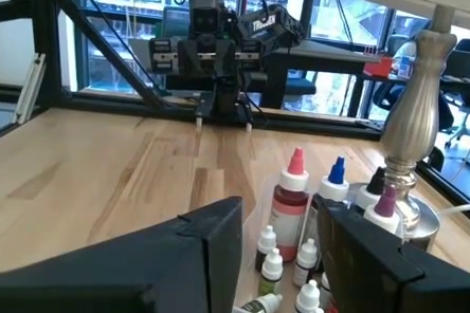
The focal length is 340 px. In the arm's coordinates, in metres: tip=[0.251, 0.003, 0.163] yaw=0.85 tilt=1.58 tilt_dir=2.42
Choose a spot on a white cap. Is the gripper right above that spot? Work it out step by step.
White cap: pixel (268, 236)
Going straight down, the gripper lands: below the image
Offset right in the image ≈ 0.018 m
Offset up in the image ≈ 0.163 m
Image right, in the arm's axes = (cos(yaw), sin(yaw)) = (cos(0.85), sin(0.85)) = (0.660, 0.751)
Image up, in the arm's axes = (-sin(yaw), cos(yaw)) = (-0.751, 0.660)
Move = offset right · image right + offset up · image up = 0.018 · (0.660, 0.751) + 0.163 · (-0.751, 0.660) = (-0.111, 0.121) m
New position = tip + move = (0.251, 0.003) + (-0.111, 0.121) = (0.140, 0.124) m
Distance to move = √((-0.111)² + 0.121²) = 0.164 m
Lined up (within 0.02 m)? 0.164 ≥ 0.02, so no
